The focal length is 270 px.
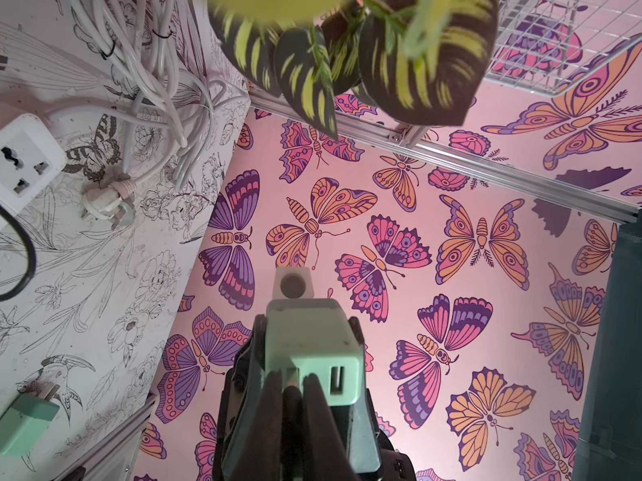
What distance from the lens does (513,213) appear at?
0.703 m

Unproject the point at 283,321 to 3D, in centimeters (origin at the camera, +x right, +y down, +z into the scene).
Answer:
(-1.8, 3.6, 12.7)

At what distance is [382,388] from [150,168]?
62.6 cm

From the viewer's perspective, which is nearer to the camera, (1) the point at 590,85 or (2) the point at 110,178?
(2) the point at 110,178

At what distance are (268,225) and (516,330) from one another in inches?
24.42

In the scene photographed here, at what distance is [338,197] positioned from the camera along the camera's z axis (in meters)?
0.682

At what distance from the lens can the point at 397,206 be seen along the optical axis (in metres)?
0.688

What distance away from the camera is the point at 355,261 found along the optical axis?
667 millimetres

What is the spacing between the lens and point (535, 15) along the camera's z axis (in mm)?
373

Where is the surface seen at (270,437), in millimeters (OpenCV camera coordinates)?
(-12, 44, 64)

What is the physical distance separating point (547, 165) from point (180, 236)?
0.792 meters

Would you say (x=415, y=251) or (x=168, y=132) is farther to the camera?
(x=415, y=251)

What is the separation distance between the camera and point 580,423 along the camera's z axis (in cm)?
66.0

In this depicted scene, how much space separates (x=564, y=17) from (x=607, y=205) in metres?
0.512

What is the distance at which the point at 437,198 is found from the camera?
69.6 cm

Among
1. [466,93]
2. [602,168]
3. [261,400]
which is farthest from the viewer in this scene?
[602,168]

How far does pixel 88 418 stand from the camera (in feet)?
1.254
